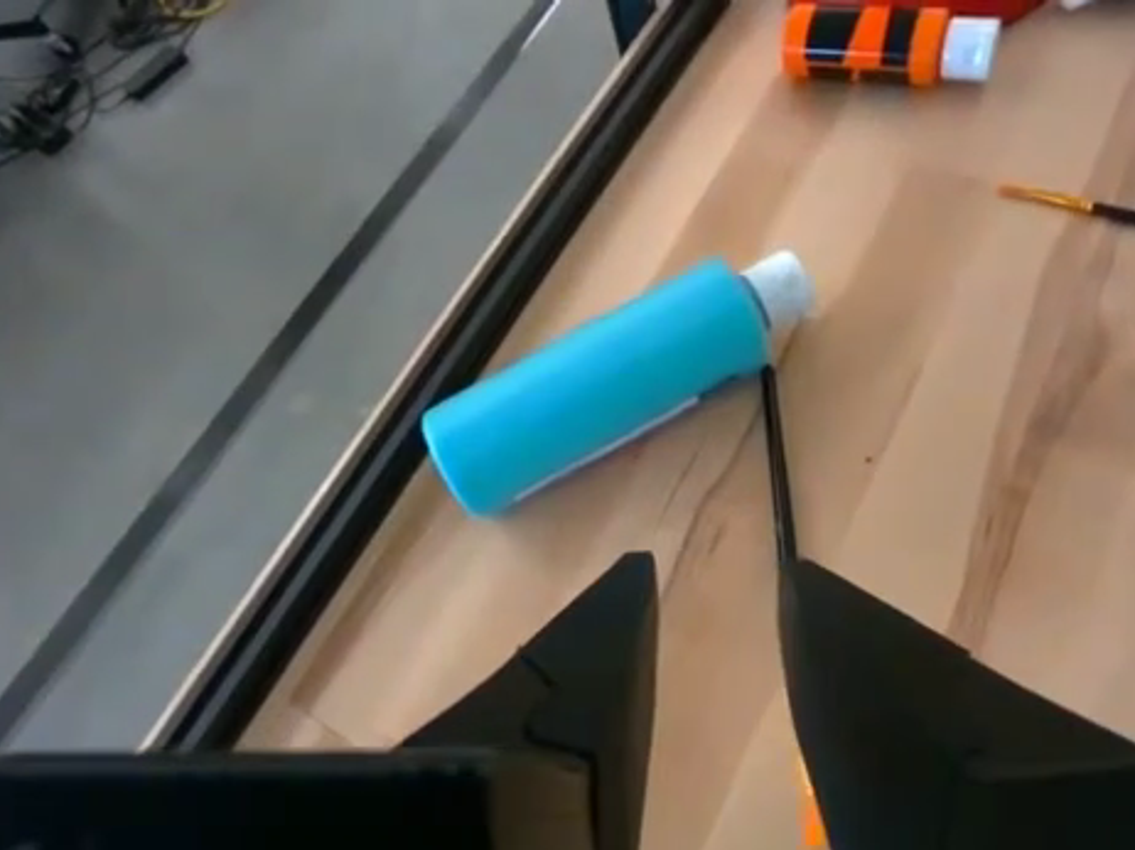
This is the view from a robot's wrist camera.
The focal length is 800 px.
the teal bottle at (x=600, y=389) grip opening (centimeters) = 5
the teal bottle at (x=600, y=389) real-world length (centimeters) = 16
